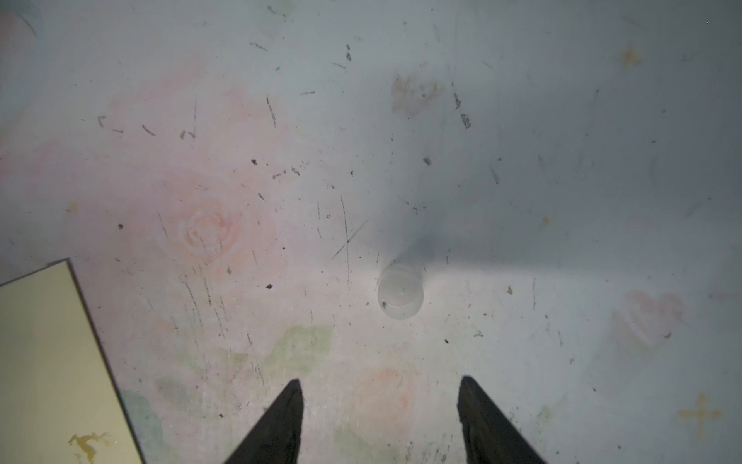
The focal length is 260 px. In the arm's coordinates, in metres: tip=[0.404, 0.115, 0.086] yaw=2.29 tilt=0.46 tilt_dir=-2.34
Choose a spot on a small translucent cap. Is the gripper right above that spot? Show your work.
Small translucent cap: pixel (400, 292)
Spot straight below the gripper: (379, 327)
Error right in the picture ≈ 0.013 m
Error up in the picture ≈ 0.021 m
Picture right, in the arm's axes = (cos(yaw), sin(yaw)) = (cos(2.29), sin(2.29)) = (-0.659, 0.752)
Picture up, in the arm's axes = (-sin(yaw), cos(yaw)) = (-0.752, -0.659)
Move = error right × picture right + error up × picture up = 0.013 × (-0.659, 0.752) + 0.021 × (-0.752, -0.659) = (-0.024, -0.004) m
Target = tip + move = (0.404, 0.115) + (-0.024, -0.004) = (0.380, 0.111) m
Distance to move = √((-0.024)² + (-0.004)²) = 0.024 m
Lined up (within 0.02 m)? 0.024 ≥ 0.02, so no
